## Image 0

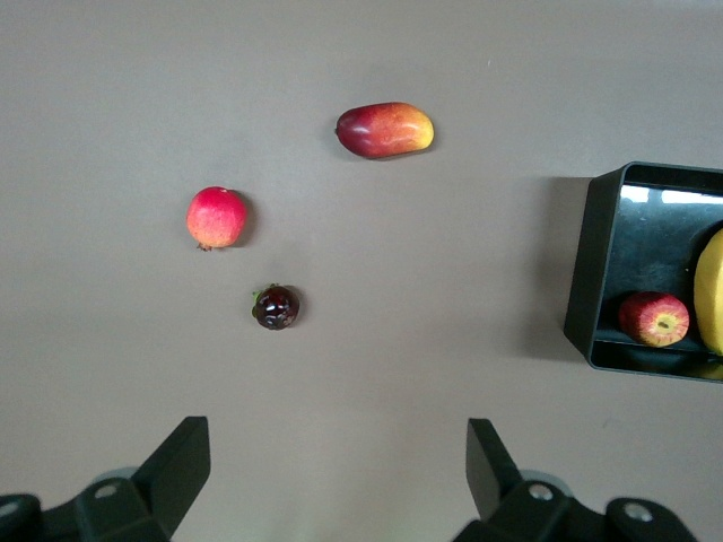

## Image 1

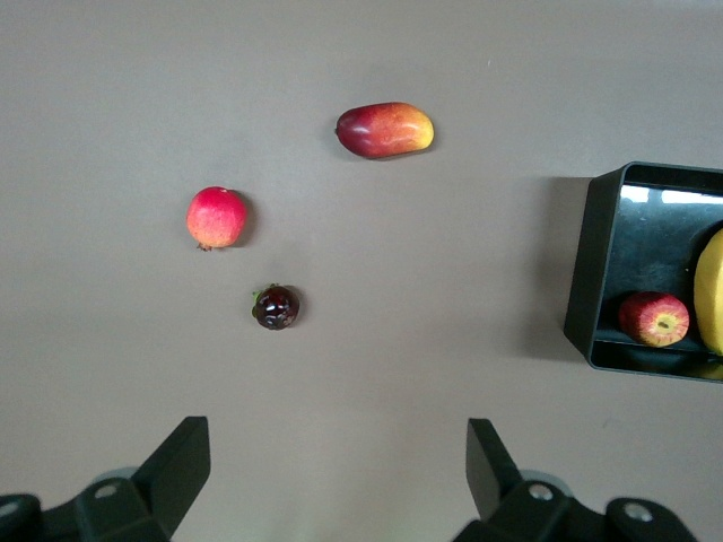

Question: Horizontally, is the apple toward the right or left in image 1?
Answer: right

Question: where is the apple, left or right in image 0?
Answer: right

